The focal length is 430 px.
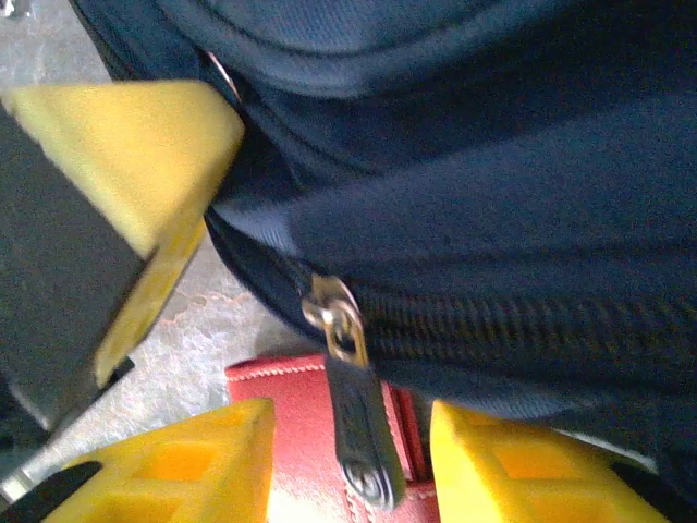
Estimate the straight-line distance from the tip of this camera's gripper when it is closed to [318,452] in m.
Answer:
0.061

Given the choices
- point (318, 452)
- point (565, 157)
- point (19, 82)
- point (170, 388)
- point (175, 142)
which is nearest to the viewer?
point (565, 157)

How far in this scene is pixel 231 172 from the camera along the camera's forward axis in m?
0.099

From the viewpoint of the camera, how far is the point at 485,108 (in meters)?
0.073

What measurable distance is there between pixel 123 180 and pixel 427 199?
0.054m

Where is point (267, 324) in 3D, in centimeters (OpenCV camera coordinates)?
(-3.4, 2.6, 16.9)

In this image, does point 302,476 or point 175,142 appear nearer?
point 175,142

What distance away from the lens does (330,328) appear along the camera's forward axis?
0.093 meters

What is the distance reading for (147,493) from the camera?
5.8 centimetres

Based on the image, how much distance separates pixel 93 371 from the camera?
0.081 metres

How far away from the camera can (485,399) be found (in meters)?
0.078

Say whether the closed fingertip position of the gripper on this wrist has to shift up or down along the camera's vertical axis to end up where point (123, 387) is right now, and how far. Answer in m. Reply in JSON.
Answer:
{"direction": "down", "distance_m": 0.037}

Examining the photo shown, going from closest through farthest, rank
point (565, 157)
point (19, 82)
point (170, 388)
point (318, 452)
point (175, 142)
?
point (565, 157) → point (175, 142) → point (318, 452) → point (170, 388) → point (19, 82)

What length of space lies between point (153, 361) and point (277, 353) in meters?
0.089

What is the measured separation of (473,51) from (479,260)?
1.31 inches

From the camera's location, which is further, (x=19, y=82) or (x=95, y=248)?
(x=19, y=82)

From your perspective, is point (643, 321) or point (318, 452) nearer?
point (643, 321)

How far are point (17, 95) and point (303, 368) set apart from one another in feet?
0.345

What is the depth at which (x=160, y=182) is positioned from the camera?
8.0 cm

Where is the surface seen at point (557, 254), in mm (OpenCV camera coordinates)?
(32, -1, 66)

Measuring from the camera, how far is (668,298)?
0.062 metres

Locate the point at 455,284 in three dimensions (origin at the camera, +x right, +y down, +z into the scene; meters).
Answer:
(0.019, 0.005, 0.077)

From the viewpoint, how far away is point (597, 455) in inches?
2.59

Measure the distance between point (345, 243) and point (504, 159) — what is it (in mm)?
32

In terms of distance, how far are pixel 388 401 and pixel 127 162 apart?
93 millimetres

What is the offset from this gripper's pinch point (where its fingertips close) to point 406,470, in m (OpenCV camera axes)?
(0.016, 0.028, 0.032)

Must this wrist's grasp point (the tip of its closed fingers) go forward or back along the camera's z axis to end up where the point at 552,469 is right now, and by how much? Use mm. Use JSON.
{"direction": "back", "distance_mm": 25}
